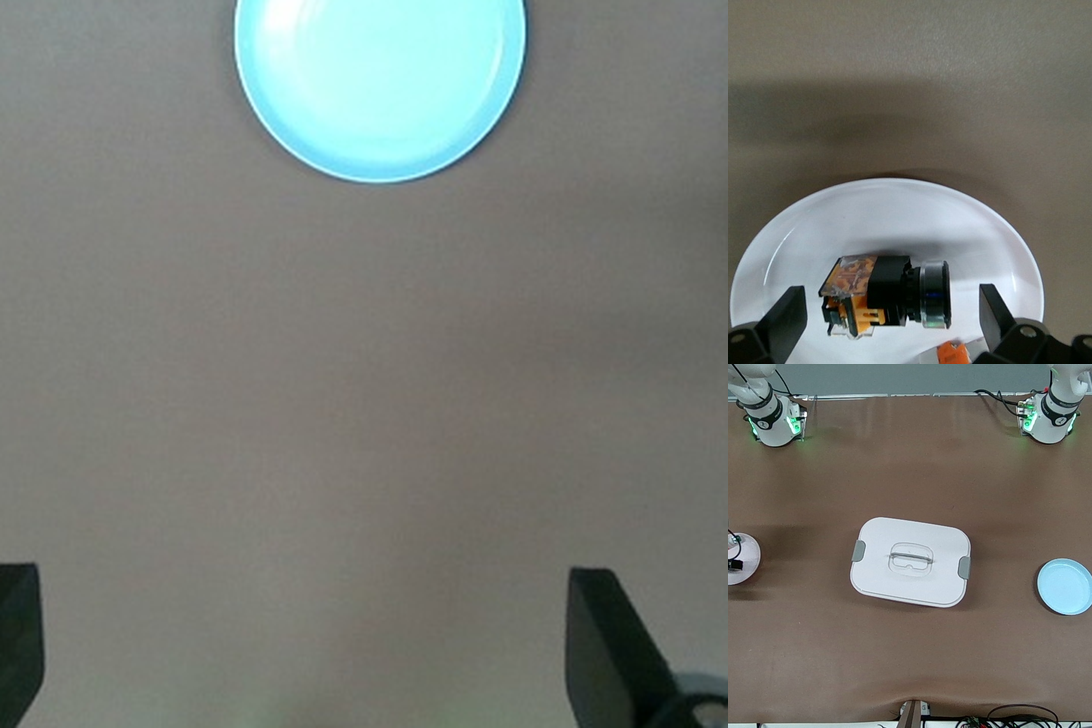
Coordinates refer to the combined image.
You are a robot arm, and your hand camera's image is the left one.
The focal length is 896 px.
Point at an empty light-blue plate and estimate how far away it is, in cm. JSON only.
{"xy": [381, 33], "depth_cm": 57.8}
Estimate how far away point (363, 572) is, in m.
0.67
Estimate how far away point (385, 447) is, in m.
0.65
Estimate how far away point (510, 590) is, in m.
0.67
